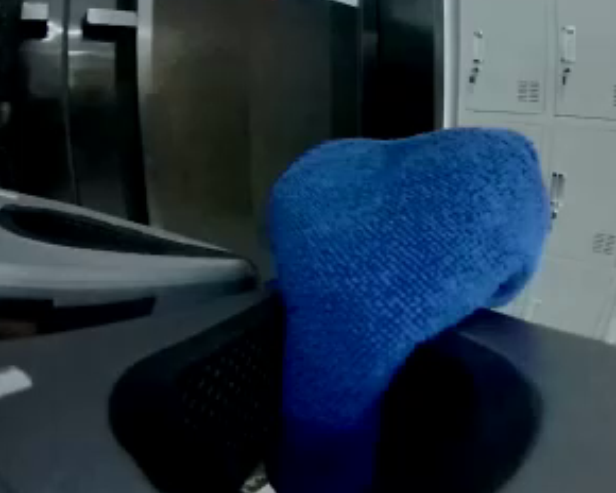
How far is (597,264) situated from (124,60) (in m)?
1.34

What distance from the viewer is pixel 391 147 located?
0.08m

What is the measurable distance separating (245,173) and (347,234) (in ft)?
2.49

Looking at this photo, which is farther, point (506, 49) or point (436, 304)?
point (506, 49)

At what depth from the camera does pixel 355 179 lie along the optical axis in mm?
80

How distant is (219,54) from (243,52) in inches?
2.51

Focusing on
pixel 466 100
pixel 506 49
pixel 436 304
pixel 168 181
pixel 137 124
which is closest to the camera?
pixel 436 304

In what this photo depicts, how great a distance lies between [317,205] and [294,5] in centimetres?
86.6

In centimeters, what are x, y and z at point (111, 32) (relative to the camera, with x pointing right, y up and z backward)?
(-39.0, 36.9, -46.9)

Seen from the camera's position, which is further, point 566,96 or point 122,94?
point 566,96

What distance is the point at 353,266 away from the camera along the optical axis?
0.07 meters

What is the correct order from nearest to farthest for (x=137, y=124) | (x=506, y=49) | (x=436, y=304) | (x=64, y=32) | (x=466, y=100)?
(x=436, y=304) → (x=64, y=32) → (x=137, y=124) → (x=506, y=49) → (x=466, y=100)

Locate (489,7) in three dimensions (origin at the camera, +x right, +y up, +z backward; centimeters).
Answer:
(59.3, 72.9, -73.1)

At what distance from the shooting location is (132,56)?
0.51 m

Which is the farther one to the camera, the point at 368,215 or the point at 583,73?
the point at 583,73

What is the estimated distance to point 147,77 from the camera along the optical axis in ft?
1.80

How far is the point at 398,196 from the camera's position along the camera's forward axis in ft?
0.23

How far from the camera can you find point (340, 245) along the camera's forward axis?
0.240 feet

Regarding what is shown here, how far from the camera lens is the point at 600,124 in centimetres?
65.0

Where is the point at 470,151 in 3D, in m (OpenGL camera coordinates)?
(0.039, 0.021, -0.069)

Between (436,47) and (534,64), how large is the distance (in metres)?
0.32

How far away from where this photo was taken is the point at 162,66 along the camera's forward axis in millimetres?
561
